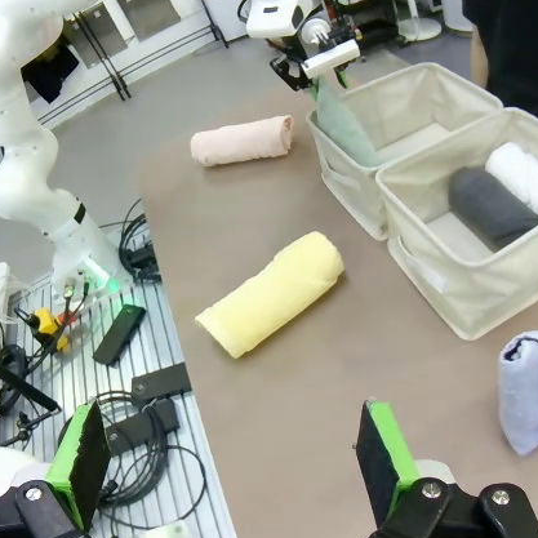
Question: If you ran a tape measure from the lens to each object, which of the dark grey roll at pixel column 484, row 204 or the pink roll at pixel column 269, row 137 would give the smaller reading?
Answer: the dark grey roll

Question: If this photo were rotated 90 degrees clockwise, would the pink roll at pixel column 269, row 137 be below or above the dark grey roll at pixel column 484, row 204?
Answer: above

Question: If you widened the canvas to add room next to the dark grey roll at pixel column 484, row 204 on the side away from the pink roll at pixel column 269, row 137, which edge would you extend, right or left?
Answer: right

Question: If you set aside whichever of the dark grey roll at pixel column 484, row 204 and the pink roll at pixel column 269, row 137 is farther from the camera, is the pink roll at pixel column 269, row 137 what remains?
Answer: no

